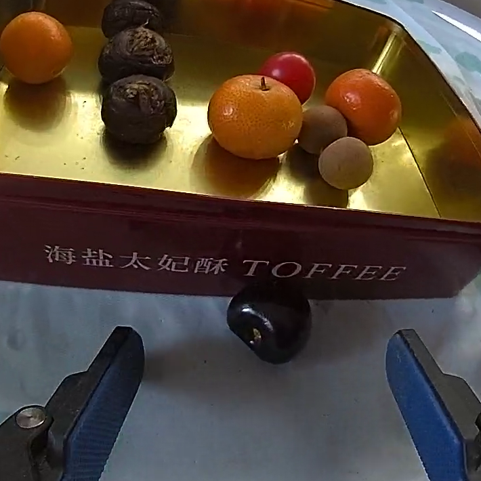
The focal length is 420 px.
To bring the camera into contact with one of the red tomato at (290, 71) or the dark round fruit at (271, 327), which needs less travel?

the dark round fruit

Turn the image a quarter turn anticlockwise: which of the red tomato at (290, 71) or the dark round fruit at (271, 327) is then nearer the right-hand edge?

the dark round fruit

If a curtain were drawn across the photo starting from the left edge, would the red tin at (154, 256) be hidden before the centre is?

yes

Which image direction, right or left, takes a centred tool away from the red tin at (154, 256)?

right

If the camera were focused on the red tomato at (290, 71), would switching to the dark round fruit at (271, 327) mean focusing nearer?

yes

